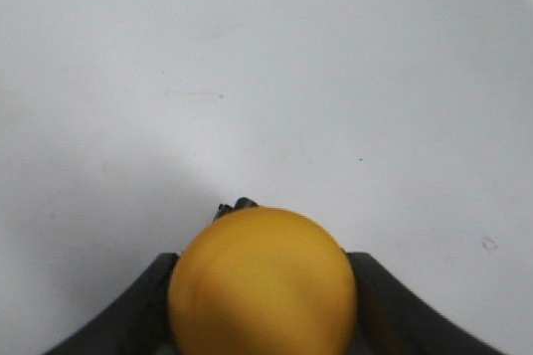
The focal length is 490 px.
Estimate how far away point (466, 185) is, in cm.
23.8
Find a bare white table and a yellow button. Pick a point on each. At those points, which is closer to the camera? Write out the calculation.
Bare white table: pixel (269, 88), depth ≈ 21.2 cm
Yellow button: pixel (262, 303), depth ≈ 9.6 cm
Comparison: 9.6 < 21.2
Closer to the camera: yellow button
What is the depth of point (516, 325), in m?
0.24
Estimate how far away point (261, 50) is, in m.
0.21
